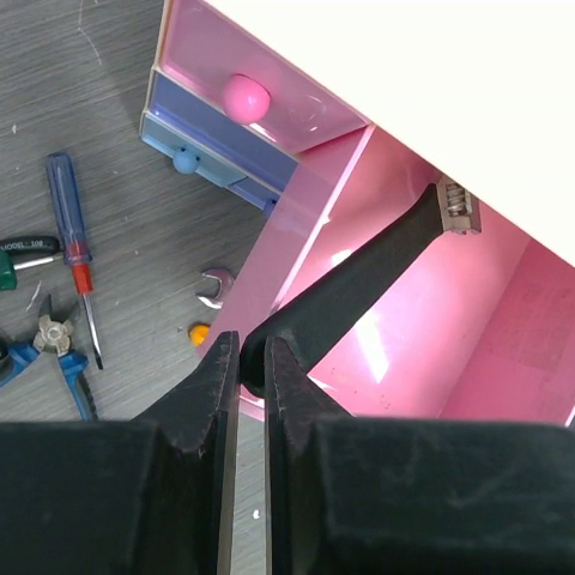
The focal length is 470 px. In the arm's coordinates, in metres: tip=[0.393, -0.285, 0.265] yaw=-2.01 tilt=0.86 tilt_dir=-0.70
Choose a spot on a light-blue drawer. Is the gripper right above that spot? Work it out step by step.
Light-blue drawer: pixel (189, 156)
Going straight down, the gripper lands at: (165, 293)
Gap right in the image ≈ 0.010 m
Gap up in the image ≈ 0.100 m
Image right, in the arm's axes = (cos(yaw), sin(yaw)) = (cos(-2.01), sin(-2.01)) = (-0.425, -0.905)
Image up, in the arm's axes = (-sin(yaw), cos(yaw)) = (0.905, -0.425)
Move = gap right × image right + gap up × image up = 0.010 × (-0.425, -0.905) + 0.100 × (0.905, -0.425) = (0.086, -0.052) m
Target = tip + move = (0.393, -0.285) + (0.086, -0.052) = (0.479, -0.337) m
Distance to move = √(0.086² + (-0.052)²) = 0.100 m
Lined up (within 0.02 m)? 0.100 ≥ 0.02, so no
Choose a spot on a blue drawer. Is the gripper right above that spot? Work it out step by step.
Blue drawer: pixel (179, 108)
Going straight down, the gripper lands at: (165, 293)
Gap right in the image ≈ -0.005 m (measured parallel to the ground, though from here the point appears right of the landing spot)
Gap up in the image ≈ 0.110 m
Image right, in the arm's axes = (cos(yaw), sin(yaw)) = (cos(-2.01), sin(-2.01)) = (-0.425, -0.905)
Image up, in the arm's axes = (-sin(yaw), cos(yaw)) = (0.905, -0.425)
Move = gap right × image right + gap up × image up = -0.005 × (-0.425, -0.905) + 0.110 × (0.905, -0.425) = (0.102, -0.042) m
Target = tip + move = (0.393, -0.285) + (0.102, -0.042) = (0.495, -0.327) m
Distance to move = √(0.102² + (-0.042)²) = 0.110 m
Lined up (within 0.02 m)? 0.110 ≥ 0.02, so no
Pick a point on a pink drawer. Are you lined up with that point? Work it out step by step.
Pink drawer: pixel (205, 50)
Going straight down, the gripper lands at: (165, 293)
Gap right in the image ≈ -0.009 m (measured parallel to the ground, though from here the point appears right of the landing spot)
Gap up in the image ≈ 0.103 m
Image right, in the arm's axes = (cos(yaw), sin(yaw)) = (cos(-2.01), sin(-2.01)) = (-0.425, -0.905)
Image up, in the arm's axes = (-sin(yaw), cos(yaw)) = (0.905, -0.425)
Move = gap right × image right + gap up × image up = -0.009 × (-0.425, -0.905) + 0.103 × (0.905, -0.425) = (0.097, -0.036) m
Target = tip + move = (0.393, -0.285) + (0.097, -0.036) = (0.490, -0.321) m
Distance to move = √(0.097² + (-0.036)²) = 0.103 m
Lined up (within 0.02 m)? 0.103 ≥ 0.02, so no
